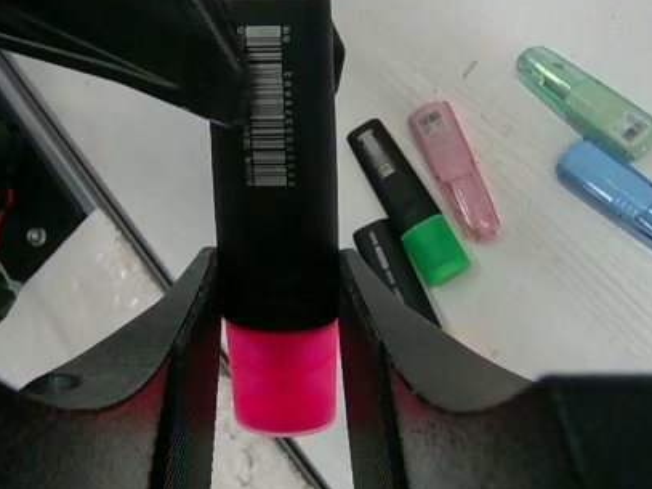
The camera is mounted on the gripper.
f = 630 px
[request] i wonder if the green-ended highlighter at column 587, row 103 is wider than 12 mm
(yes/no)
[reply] yes
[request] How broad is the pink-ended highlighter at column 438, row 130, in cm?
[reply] 2 cm
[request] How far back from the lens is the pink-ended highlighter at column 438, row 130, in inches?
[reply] 14 in
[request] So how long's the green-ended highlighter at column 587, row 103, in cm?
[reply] 8 cm
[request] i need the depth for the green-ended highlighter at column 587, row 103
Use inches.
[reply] 13 in
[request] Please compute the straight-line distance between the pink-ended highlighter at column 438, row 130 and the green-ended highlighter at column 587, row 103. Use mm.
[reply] 79 mm
